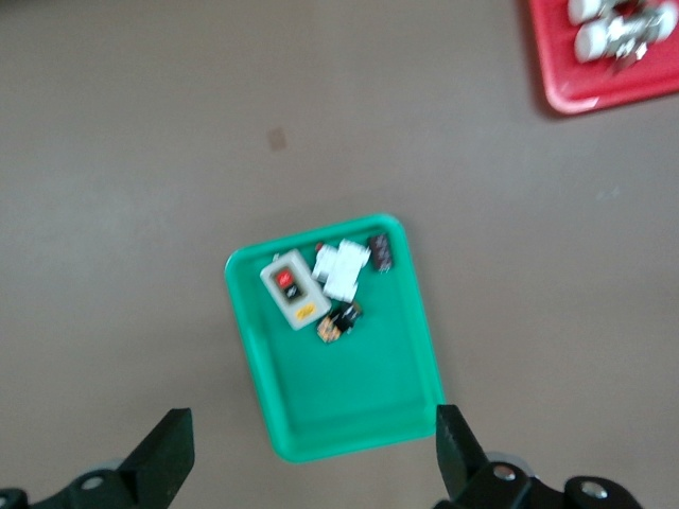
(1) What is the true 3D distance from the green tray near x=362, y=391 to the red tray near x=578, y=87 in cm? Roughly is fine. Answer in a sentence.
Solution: The actual distance between the green tray near x=362, y=391 and the red tray near x=578, y=87 is close to 53 cm.
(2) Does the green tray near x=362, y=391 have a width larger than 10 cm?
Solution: yes
